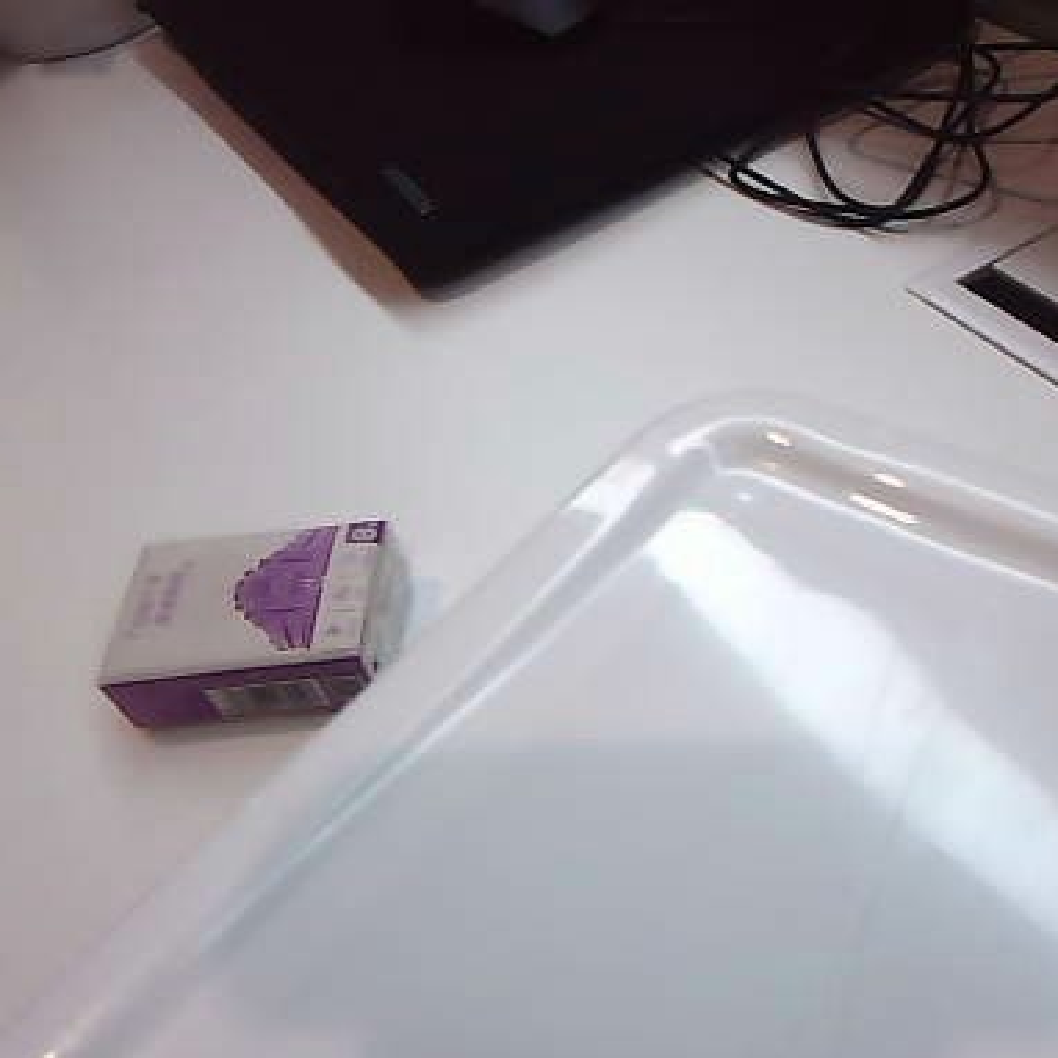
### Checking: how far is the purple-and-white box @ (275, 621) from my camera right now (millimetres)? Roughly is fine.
approx. 344 millimetres

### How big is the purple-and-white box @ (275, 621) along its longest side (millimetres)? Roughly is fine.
approx. 76 millimetres

